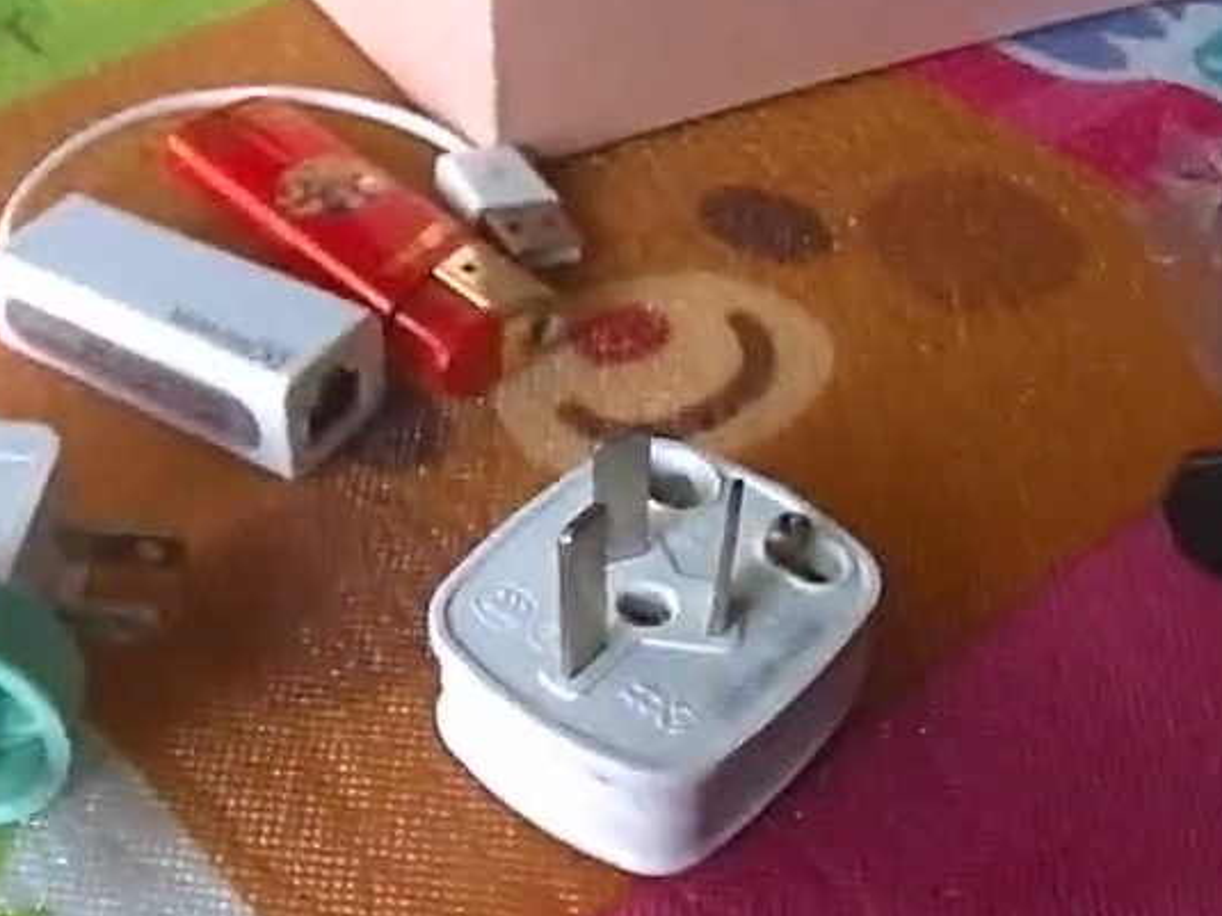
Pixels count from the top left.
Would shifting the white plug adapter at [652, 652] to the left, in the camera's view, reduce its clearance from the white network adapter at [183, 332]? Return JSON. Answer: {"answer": "yes"}
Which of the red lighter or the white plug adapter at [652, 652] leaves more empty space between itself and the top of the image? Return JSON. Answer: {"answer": "the white plug adapter"}
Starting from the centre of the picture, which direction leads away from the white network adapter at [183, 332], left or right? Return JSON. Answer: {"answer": "right"}
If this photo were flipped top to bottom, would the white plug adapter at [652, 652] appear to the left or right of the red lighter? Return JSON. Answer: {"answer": "right"}
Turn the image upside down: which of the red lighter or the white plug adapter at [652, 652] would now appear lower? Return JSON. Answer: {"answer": "the red lighter"}
